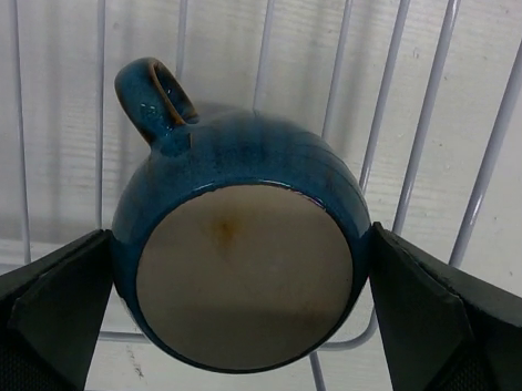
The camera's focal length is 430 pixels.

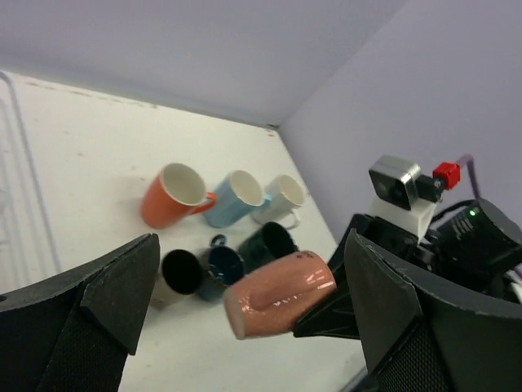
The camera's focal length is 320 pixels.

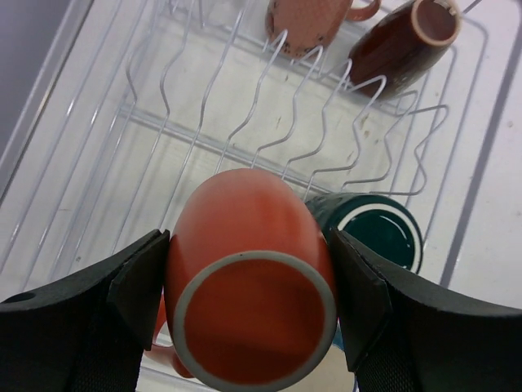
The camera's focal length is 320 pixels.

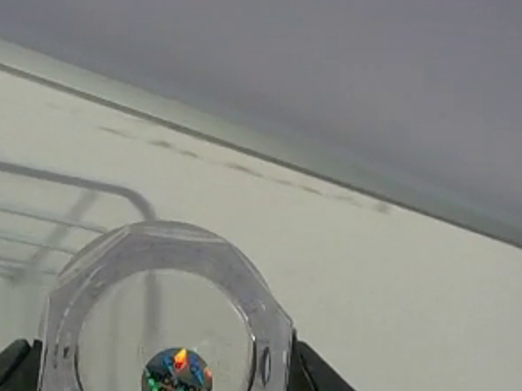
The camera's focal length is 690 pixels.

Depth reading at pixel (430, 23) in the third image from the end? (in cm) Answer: 79.8 centimetres
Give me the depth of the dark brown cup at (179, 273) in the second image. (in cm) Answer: 47.1 centimetres
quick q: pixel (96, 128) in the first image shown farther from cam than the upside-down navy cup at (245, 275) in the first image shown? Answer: yes
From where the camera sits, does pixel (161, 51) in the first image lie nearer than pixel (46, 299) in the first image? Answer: no
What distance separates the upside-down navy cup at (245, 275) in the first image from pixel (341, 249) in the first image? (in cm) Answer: 2.7 centimetres
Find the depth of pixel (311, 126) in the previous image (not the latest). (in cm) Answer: 33.2 centimetres
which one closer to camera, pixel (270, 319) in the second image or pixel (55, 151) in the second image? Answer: pixel (270, 319) in the second image
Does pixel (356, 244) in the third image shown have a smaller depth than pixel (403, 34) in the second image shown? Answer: yes
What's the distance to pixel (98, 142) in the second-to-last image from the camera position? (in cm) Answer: 30.2 centimetres
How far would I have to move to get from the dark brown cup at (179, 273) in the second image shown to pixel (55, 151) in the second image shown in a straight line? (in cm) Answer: 27.9 centimetres
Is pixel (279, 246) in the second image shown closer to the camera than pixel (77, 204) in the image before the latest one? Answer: no
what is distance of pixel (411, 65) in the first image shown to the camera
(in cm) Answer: 18.9 centimetres
